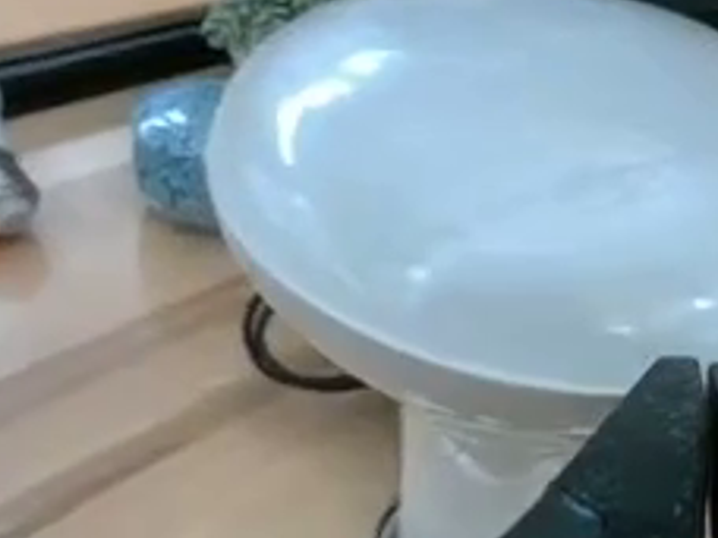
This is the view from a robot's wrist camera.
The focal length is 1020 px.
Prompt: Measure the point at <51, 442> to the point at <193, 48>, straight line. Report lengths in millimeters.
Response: 250

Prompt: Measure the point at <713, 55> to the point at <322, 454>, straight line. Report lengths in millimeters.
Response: 191

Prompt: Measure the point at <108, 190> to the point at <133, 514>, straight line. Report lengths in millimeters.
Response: 163

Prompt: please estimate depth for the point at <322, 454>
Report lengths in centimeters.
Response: 31.6

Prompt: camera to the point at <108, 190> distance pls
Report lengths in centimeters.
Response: 42.3

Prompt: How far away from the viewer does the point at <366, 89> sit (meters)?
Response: 0.152

